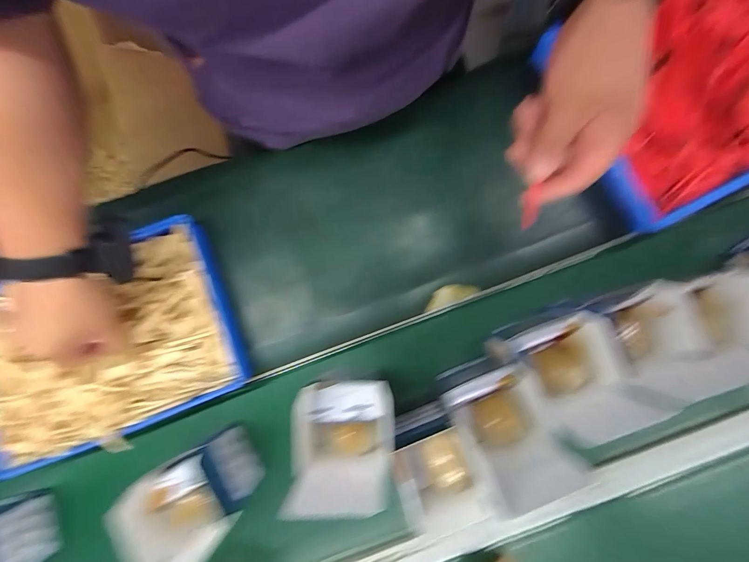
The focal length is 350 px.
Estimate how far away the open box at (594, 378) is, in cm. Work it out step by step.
Edges: (531, 317), (627, 435)
Real span ~ 15.4 cm
Span in pixels = sqrt((627 - 531)**2 + (435 - 317)**2) = 152 px
Depth = focal length * real span / span in pixels = 350 * 15.4 / 152 = 35.5 cm
